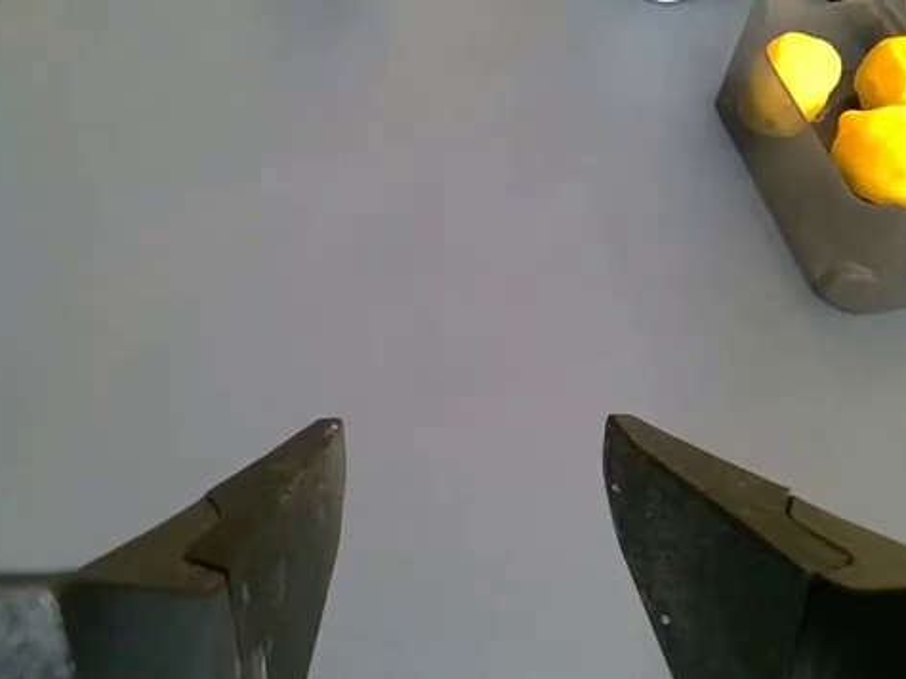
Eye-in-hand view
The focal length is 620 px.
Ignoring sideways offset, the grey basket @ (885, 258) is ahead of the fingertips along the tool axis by 7.9 inches.
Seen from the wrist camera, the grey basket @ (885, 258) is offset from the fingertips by 8.7 inches right.
